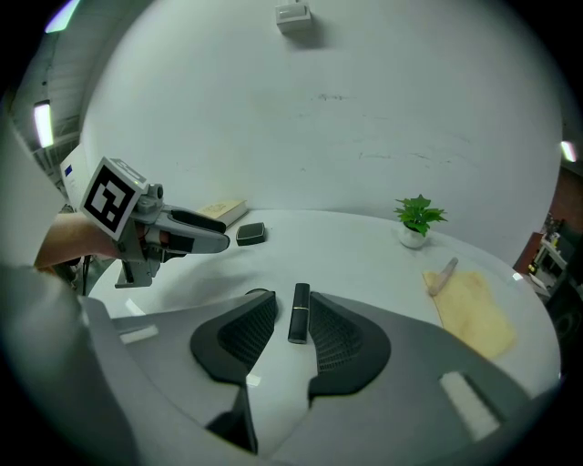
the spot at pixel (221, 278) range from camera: 219 millimeters
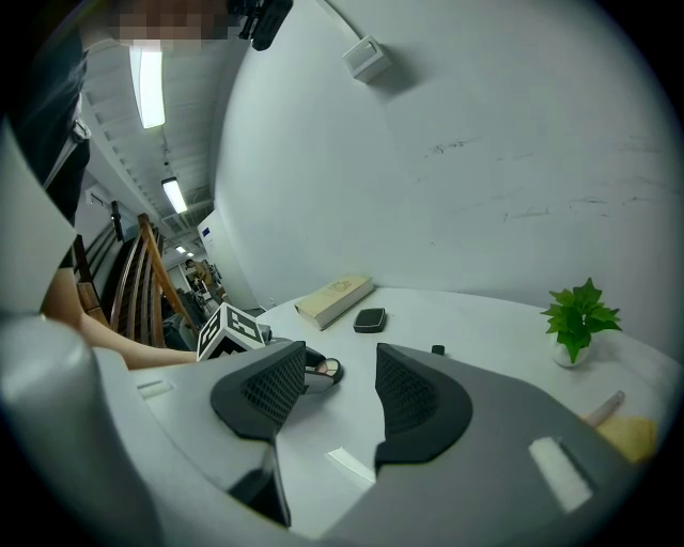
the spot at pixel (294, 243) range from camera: 792 millimeters
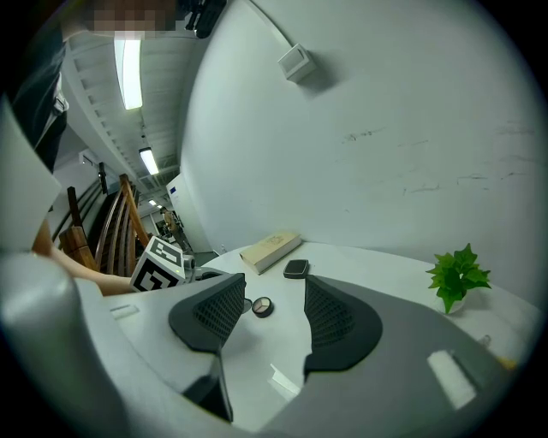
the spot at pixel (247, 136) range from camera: 535 millimeters
